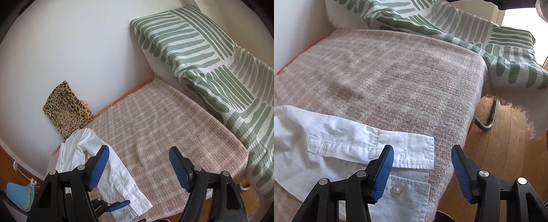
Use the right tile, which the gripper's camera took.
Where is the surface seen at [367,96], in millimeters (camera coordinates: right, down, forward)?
(-65, -22, 191)

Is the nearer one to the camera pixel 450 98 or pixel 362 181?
pixel 362 181

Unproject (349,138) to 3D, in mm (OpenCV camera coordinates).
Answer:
(-74, 32, 146)

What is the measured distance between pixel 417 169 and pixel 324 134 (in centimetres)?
12.1

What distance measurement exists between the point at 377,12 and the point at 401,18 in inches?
3.85

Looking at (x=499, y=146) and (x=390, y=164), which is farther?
(x=499, y=146)

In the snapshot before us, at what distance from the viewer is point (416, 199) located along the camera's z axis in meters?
0.107

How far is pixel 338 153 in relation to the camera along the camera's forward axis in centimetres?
13.4

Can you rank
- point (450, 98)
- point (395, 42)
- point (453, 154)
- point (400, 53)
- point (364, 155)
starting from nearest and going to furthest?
1. point (453, 154)
2. point (364, 155)
3. point (450, 98)
4. point (400, 53)
5. point (395, 42)

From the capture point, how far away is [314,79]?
9.09 inches

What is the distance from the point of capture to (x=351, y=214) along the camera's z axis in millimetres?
44

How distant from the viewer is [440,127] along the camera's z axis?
0.154 meters

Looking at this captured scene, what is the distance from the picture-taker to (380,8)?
366 mm

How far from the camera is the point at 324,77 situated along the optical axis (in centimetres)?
23.1

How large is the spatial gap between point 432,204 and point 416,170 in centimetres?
3.9

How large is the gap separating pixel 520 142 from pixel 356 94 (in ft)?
2.364

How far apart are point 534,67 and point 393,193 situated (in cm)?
38.6

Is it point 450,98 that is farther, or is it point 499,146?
point 499,146

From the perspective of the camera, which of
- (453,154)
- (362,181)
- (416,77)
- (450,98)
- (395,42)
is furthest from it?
(395,42)

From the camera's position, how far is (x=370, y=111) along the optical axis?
17.2 cm

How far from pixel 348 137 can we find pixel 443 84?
0.499ft

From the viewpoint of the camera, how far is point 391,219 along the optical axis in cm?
9.4

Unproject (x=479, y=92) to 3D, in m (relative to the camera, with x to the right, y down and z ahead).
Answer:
(0.111, -0.030, 0.201)
